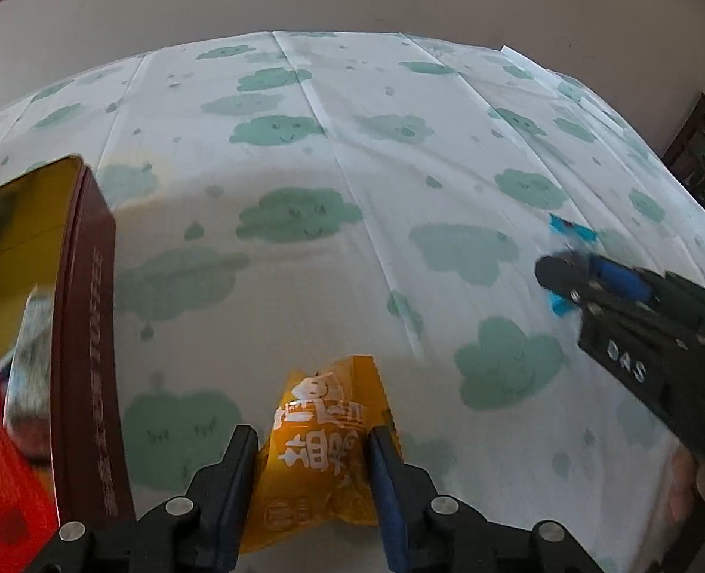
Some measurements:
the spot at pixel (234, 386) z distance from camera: 14 cm
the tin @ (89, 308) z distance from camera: 12 cm
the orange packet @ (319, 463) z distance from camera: 9 cm
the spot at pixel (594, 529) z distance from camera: 12 cm
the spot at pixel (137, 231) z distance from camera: 18 cm
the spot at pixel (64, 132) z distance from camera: 25 cm
